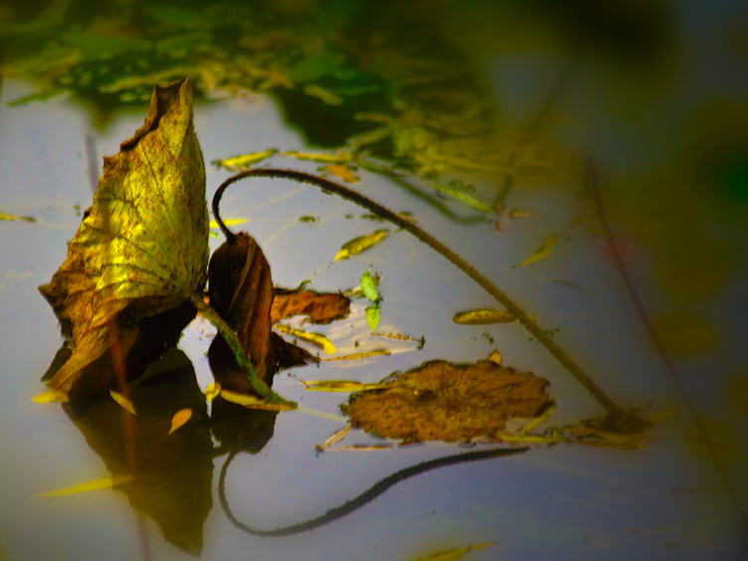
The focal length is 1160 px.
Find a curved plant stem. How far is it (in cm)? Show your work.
Pixel: (434, 244)
Endpoints: (243, 171), (646, 422)
Span in pixels = √((646 - 243)² + (422 - 171)²) = 475 px
Physical span ≈ 34.6 cm
Depth = focal length · physical span / span in pixels = 1160 · 34.6 / 475 = 84.5 cm
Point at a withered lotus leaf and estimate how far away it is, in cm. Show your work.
Pixel: (137, 249)
Endpoints: (88, 392), (188, 83)
Span in pixels = √((188 - 88)² + (392 - 83)²) = 325 px
Physical span ≈ 26.0 cm
Depth = focal length · physical span / span in pixels = 1160 · 26.0 / 325 = 92.8 cm
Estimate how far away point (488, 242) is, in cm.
114.7
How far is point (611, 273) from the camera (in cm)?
110.2
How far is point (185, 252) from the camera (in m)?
0.933
